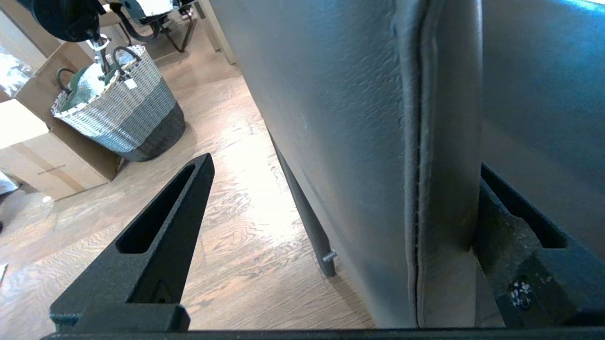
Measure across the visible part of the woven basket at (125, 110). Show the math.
Actual span ≈ 38.3 cm
Edge pixels: (91, 139), (164, 80)
Span in pixels = √((164 - 91)² + (139 - 80)²) = 94 px
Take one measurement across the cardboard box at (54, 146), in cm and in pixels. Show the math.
Actual span ≈ 52.1 cm
Edge pixels: (34, 75), (69, 195)
Span in pixels = √((69 - 34)² + (195 - 75)²) = 125 px
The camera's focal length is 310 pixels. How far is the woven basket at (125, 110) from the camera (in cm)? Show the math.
Depth = focal length × actual span / span in pixels = 310 × 38.3 / 94 = 126.3 cm
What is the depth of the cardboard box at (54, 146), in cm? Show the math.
Depth = focal length × actual span / span in pixels = 310 × 52.1 / 125 = 129.2 cm
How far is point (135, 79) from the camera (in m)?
1.205
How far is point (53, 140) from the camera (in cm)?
116.2
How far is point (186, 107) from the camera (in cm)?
162.1
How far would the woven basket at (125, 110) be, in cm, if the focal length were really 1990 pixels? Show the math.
Depth = focal length × actual span / span in pixels = 1990 × 38.3 / 94 = 810.8 cm
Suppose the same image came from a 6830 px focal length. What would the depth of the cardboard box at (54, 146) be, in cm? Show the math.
Depth = focal length × actual span / span in pixels = 6830 × 52.1 / 125 = 2846.7 cm
